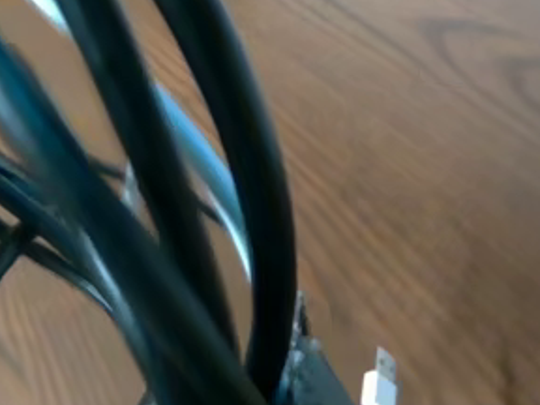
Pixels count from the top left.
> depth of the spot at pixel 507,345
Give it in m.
0.347 m.
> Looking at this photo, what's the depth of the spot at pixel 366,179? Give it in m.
0.446 m.
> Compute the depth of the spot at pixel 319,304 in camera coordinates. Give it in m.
0.389 m.
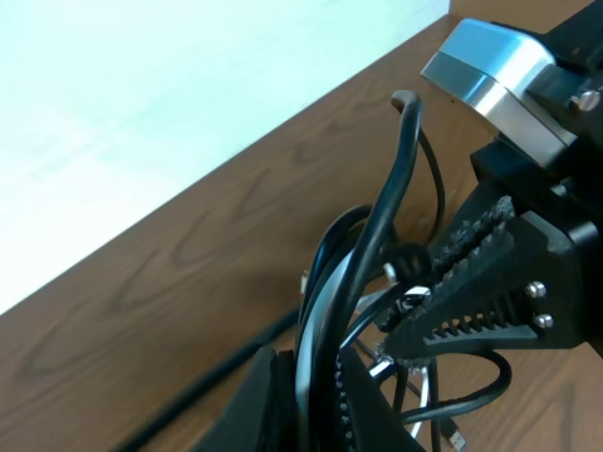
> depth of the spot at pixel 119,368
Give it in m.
0.450 m.
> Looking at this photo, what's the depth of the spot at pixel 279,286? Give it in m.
0.495 m.
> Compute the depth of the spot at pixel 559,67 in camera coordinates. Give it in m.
0.107 m.
